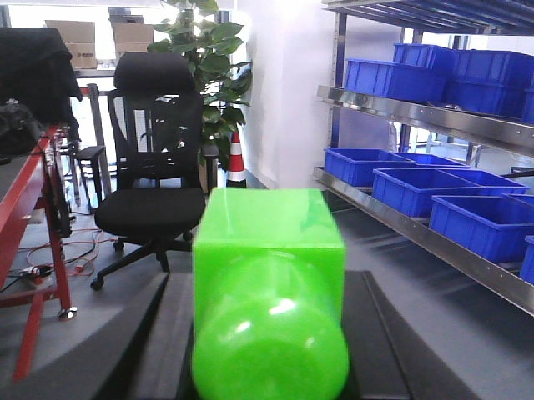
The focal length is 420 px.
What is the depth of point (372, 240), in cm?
242.6
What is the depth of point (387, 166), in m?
2.348
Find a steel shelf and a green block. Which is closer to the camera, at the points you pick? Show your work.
Steel shelf: pixel (417, 112), depth ≈ 179.2 cm
Green block: pixel (267, 251), depth ≈ 8.5 cm
Depths: 8.5 < 179.2
Closer: green block
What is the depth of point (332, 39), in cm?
250.5
